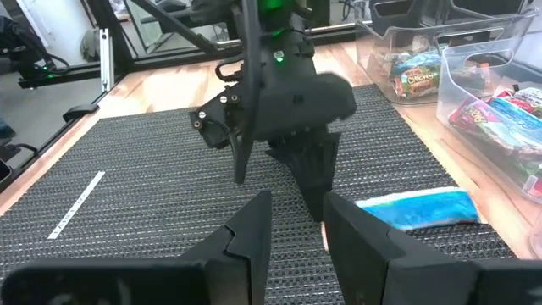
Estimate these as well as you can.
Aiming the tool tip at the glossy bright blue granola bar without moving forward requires 103 millimeters to the right and 61 millimeters down.
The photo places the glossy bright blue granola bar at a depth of 218 millimeters.
